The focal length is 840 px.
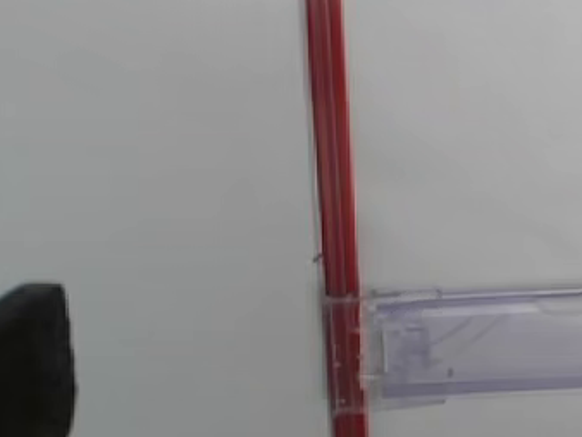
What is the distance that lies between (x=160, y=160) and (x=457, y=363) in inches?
4.43

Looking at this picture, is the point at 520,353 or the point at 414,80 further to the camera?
the point at 520,353

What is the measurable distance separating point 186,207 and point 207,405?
67 millimetres

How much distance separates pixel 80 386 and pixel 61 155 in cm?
7.7

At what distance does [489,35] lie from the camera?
23.4 cm

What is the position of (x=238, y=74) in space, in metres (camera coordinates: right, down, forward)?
(-0.015, -0.042, 0.244)

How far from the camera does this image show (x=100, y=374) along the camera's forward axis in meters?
0.28

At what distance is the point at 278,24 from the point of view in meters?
0.24

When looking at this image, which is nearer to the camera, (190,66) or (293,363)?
(190,66)

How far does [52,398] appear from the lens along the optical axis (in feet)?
0.39

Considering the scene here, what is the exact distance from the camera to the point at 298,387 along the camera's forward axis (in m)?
0.28

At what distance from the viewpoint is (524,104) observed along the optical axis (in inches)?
9.44

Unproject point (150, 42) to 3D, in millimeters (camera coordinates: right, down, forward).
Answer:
(-40, -51, 242)

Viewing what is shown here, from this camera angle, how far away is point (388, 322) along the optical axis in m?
0.27

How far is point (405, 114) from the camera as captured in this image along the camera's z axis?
0.24 meters

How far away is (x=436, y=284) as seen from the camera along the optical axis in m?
0.26

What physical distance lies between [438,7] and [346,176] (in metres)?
0.06

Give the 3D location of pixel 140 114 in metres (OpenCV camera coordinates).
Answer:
(-0.044, -0.031, 0.250)

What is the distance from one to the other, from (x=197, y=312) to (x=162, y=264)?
1.9 centimetres

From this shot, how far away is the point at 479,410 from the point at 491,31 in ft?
0.40
